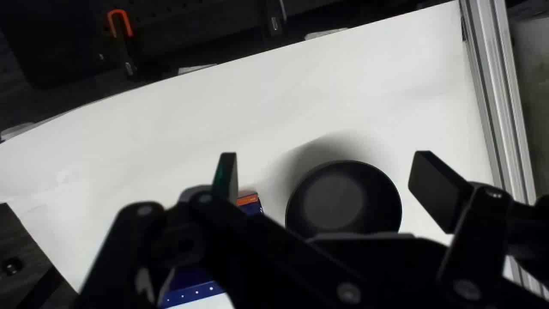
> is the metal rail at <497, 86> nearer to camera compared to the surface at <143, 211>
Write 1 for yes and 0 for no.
0
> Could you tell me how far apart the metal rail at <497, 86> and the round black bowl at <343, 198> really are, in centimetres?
In the real scene, the metal rail at <497, 86> and the round black bowl at <343, 198> are separated by 26.8 centimetres, point to point.
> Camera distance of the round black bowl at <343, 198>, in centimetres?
The distance between the lens and the round black bowl at <343, 198> is 49.9 centimetres.
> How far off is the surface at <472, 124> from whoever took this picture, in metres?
The z-distance from the camera to the surface at <472, 124> is 0.482 metres.
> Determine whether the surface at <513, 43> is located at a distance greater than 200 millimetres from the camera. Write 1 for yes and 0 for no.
1
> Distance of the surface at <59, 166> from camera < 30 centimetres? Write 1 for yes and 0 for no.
0
